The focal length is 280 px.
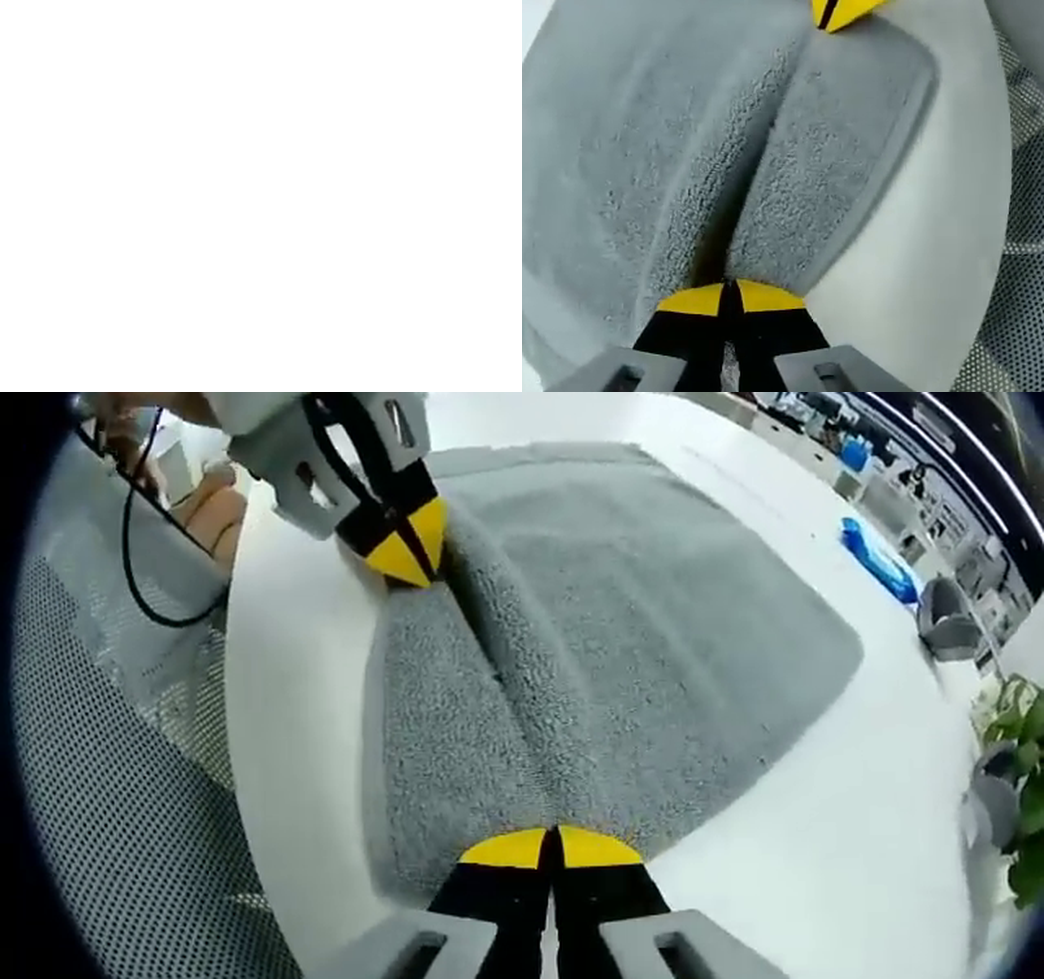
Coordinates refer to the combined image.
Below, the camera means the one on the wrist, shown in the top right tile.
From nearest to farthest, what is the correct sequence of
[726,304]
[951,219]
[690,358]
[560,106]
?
[690,358] < [726,304] < [951,219] < [560,106]

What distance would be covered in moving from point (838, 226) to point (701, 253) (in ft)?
0.21

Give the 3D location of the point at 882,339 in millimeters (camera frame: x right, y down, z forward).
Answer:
(51, 72, 117)

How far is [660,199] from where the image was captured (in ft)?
0.42

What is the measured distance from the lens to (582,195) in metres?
0.14

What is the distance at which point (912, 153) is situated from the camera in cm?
12.6

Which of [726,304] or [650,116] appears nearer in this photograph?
[726,304]

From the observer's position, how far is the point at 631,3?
15.4 cm

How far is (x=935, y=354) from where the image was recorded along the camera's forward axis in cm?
11.3

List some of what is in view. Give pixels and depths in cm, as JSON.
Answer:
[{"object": "grey towel", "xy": [661, 128], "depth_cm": 13.5}]

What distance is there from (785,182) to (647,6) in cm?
16.8

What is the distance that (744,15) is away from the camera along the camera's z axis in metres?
0.14

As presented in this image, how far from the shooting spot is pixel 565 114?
0.482ft

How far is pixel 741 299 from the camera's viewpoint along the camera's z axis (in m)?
0.09

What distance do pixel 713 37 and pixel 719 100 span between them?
0.05 metres

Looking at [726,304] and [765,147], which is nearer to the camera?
[726,304]

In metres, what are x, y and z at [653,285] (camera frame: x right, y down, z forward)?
(-0.062, 0.046, 0.121)

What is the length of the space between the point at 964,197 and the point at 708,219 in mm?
129
